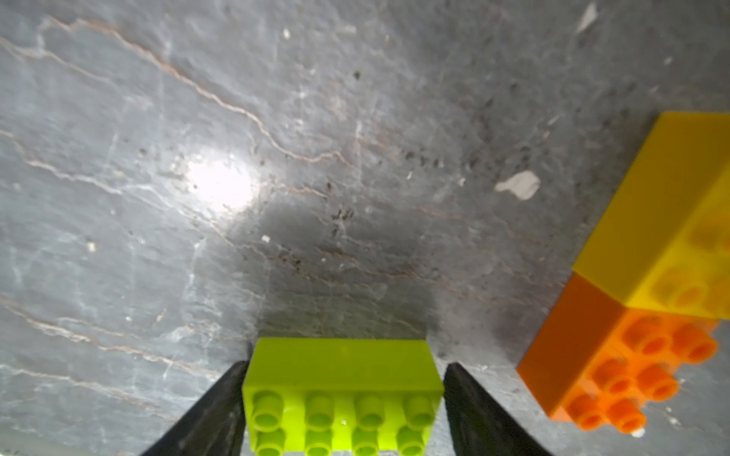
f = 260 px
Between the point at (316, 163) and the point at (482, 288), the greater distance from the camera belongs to the point at (482, 288).
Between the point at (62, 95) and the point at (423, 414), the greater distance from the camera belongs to the point at (423, 414).
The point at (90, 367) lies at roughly 9 cm from the camera.
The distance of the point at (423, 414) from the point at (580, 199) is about 8 cm.
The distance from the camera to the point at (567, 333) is 9 cm.
